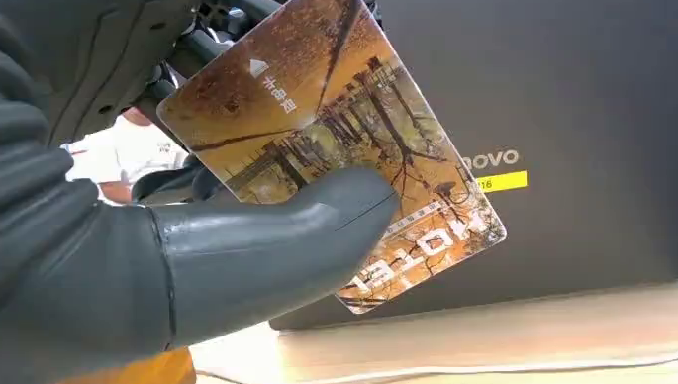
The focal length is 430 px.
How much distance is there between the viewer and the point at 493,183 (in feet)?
1.062

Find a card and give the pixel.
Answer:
(334, 134)

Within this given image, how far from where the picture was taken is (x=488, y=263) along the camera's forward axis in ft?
1.178

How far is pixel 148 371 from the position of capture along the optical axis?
33.1 centimetres

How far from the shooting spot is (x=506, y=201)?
1.083 feet
